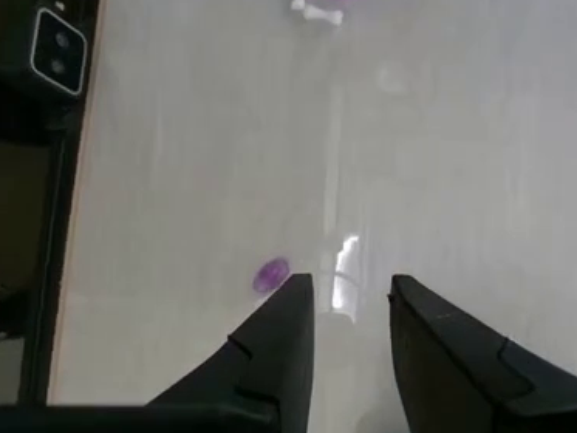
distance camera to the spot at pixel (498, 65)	292 millimetres
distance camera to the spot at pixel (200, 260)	312 millimetres
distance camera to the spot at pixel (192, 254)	313 millimetres
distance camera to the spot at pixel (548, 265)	268 millimetres
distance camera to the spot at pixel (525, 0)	295 millimetres
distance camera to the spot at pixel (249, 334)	77 millimetres
